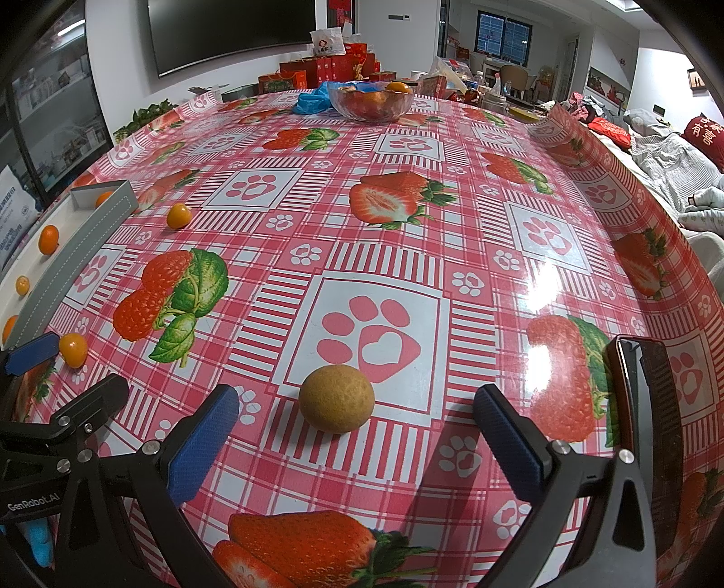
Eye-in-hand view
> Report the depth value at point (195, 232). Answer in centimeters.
Approximately 18.3 cm.
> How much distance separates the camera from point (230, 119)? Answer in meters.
Maybe 0.388 m.
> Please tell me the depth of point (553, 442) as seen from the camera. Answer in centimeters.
6.2 cm from the camera.
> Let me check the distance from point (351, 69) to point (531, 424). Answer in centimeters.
Best guess: 296.8 cm.
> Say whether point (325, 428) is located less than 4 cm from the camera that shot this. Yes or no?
no
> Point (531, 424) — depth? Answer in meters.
Roughly 0.073 m from the viewpoint.
